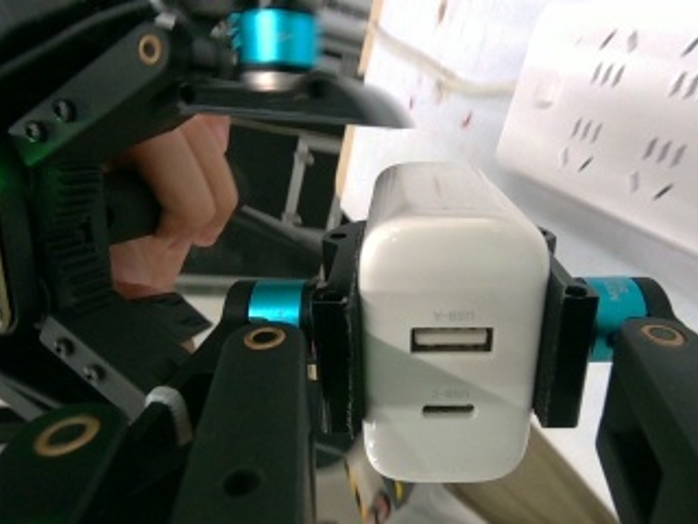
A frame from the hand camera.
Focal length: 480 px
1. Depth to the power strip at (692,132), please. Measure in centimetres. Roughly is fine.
16 cm
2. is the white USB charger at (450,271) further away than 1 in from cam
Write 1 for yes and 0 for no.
1
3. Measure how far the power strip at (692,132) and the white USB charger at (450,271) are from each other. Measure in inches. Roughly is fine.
6 in
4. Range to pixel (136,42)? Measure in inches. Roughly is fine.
4 in
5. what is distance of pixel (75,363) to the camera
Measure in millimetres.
127 mm
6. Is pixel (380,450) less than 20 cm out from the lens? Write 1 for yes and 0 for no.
1
